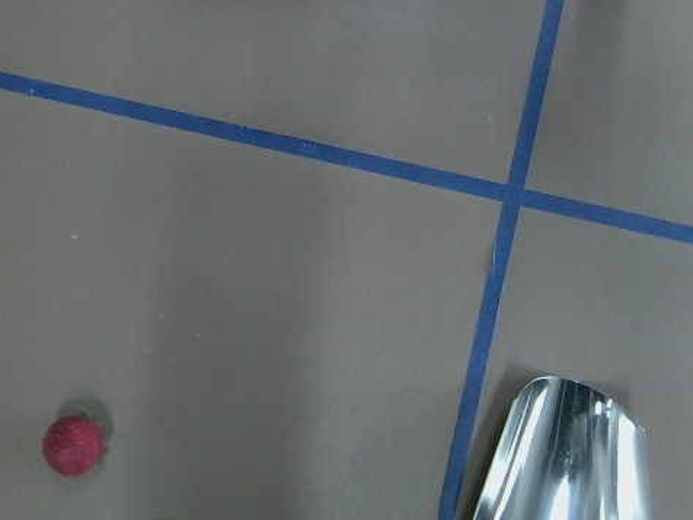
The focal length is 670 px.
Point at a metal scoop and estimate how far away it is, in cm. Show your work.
Position in the image: (568, 462)
Endpoints: (495, 447), (645, 447)
Size in the image = 645 - 495 = 150 px
Real size: about 8.2 cm
Distance = focal length * real size / size in the image = 670 * 8.2 / 150 = 36.6 cm
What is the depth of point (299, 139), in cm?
39.1
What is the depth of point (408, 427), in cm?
37.6
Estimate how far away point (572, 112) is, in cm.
38.8
